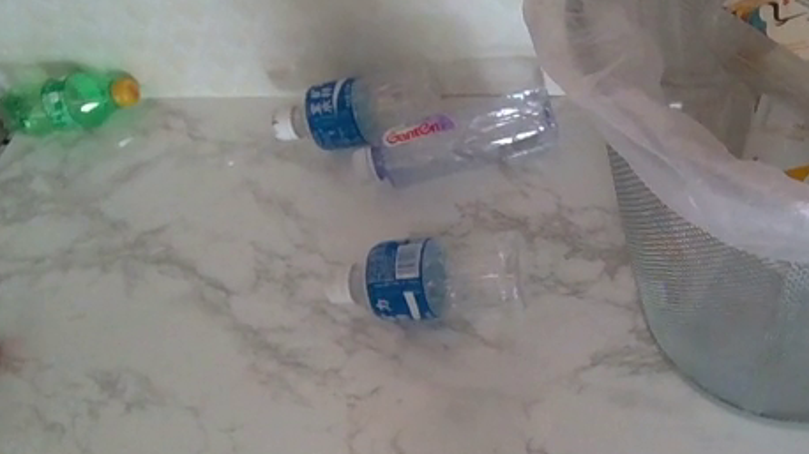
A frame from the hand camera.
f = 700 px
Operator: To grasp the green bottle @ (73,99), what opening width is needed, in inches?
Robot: 2.5
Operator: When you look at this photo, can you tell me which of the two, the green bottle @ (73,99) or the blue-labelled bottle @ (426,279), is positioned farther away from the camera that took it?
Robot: green bottle
